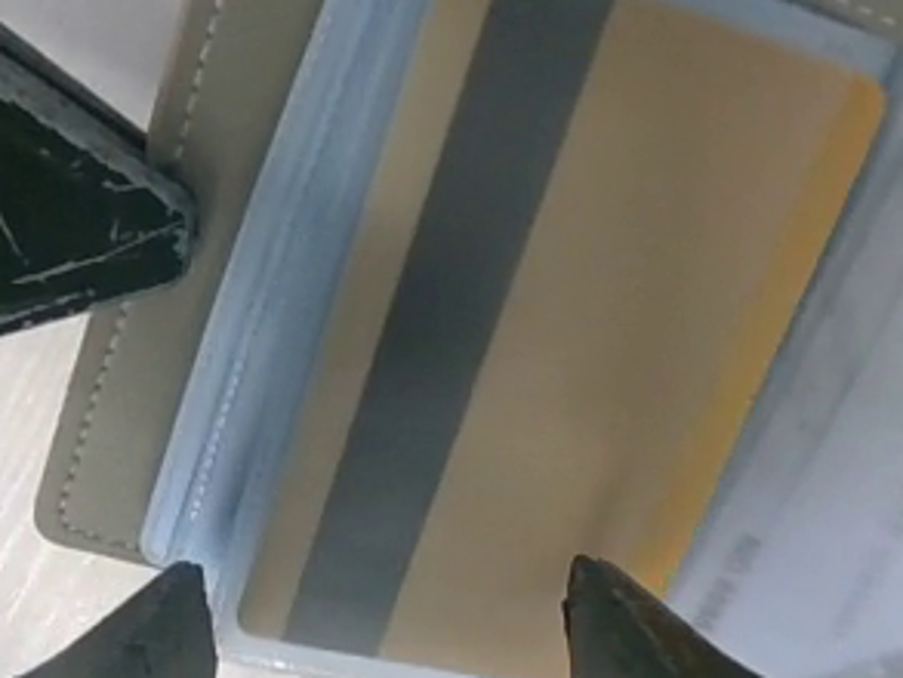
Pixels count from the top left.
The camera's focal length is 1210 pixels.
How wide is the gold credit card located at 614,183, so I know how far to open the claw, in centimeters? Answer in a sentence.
Side to side, the width of the gold credit card located at 614,183 is about 5.4 centimeters.
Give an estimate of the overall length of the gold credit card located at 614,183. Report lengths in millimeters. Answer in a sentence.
In real life, the gold credit card located at 614,183 is about 89 millimeters long.
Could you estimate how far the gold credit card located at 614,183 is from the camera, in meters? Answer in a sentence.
From the lens, the gold credit card located at 614,183 is about 0.138 meters away.
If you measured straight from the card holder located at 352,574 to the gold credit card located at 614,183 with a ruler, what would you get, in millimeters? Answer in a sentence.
Taking depth into account, the card holder located at 352,574 and the gold credit card located at 614,183 are 60 millimeters apart.
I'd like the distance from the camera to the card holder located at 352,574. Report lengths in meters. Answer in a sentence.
From the viewpoint of this photo, the card holder located at 352,574 is 0.159 meters away.
